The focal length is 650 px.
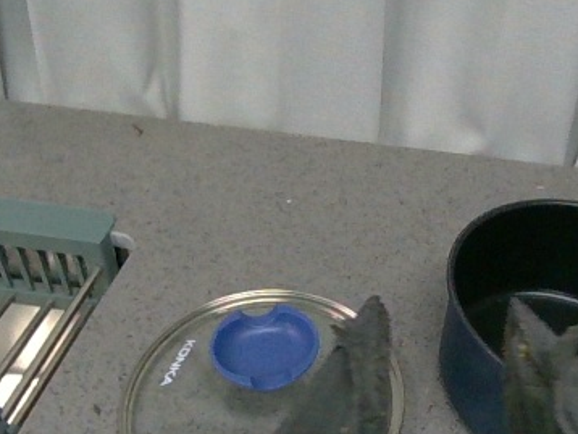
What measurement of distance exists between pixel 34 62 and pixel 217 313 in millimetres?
388

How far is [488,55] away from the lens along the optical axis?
1.851 ft

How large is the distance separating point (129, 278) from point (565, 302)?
325 mm

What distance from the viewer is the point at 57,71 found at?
2.218ft

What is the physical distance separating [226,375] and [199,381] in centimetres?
7.0

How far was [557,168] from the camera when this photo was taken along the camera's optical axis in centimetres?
61.0

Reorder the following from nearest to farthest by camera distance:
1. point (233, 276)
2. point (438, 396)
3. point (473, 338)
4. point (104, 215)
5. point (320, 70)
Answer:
point (473, 338), point (438, 396), point (233, 276), point (104, 215), point (320, 70)

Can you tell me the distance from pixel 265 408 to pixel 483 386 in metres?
0.135

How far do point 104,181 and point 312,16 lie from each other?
23.7cm

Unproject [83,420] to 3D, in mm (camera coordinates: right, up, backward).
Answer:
(-121, -121, -405)

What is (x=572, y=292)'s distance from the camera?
1.488ft

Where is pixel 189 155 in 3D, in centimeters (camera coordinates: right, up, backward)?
(-9.3, 5.9, -63.1)

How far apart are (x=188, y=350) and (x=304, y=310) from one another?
0.088 meters

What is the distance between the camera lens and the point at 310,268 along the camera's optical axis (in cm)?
50.4

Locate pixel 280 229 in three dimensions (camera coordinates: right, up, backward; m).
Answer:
(-0.006, -0.011, -0.542)

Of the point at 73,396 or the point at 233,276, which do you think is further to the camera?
the point at 233,276

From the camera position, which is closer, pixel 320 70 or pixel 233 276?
pixel 233 276

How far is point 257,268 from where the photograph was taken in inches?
19.91

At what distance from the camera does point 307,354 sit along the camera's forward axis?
371 millimetres

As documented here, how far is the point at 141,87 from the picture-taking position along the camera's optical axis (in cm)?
67.2

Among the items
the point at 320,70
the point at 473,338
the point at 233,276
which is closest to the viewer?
the point at 473,338

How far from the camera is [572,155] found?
2.003ft

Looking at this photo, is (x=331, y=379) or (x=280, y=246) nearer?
(x=331, y=379)
